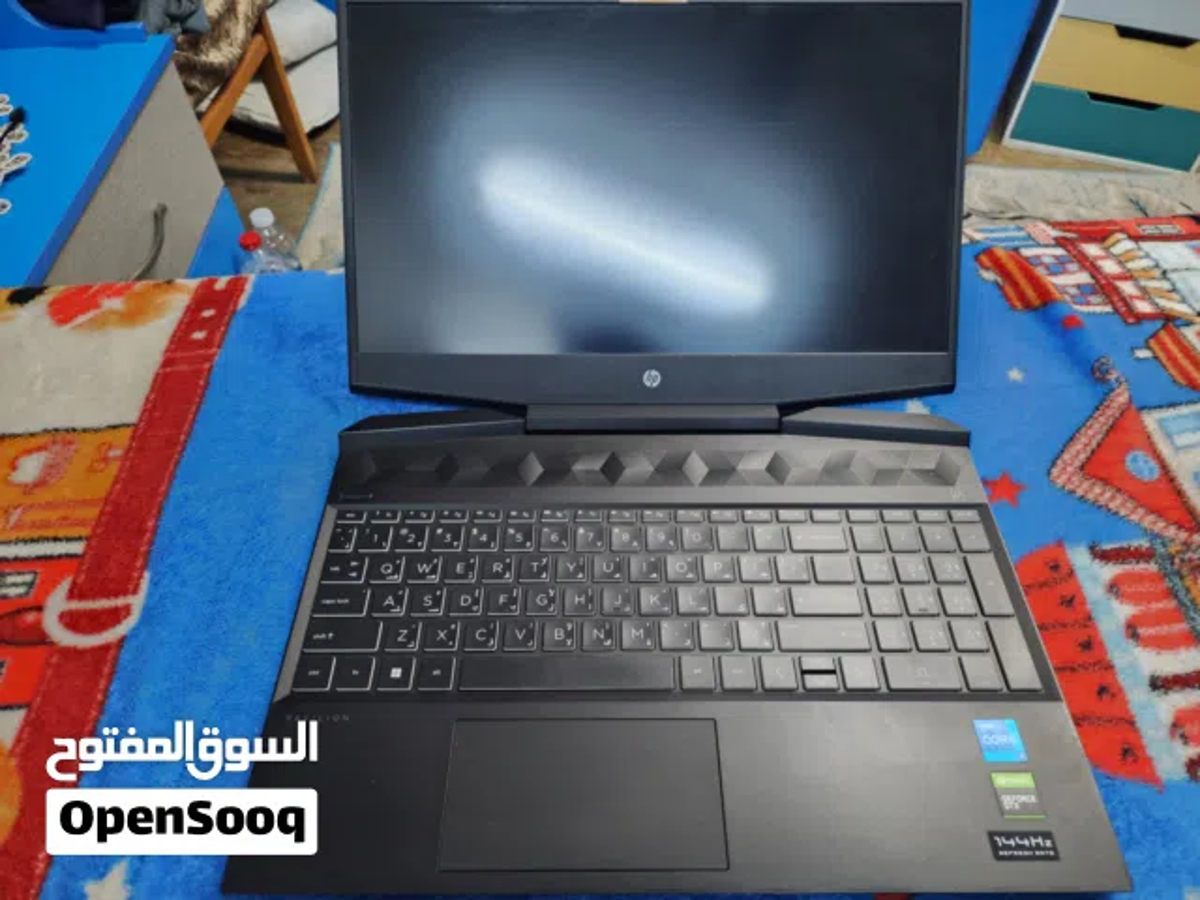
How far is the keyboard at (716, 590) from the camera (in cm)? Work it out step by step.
Edges: (306, 595), (1021, 595)
True size ≈ 35.7 cm
Apparent size = 1021 − 306 = 715 px
Focal length ≈ 800 px
Distance = focal length × true size / apparent size = 800 × 35.7 / 715 = 39.9 cm
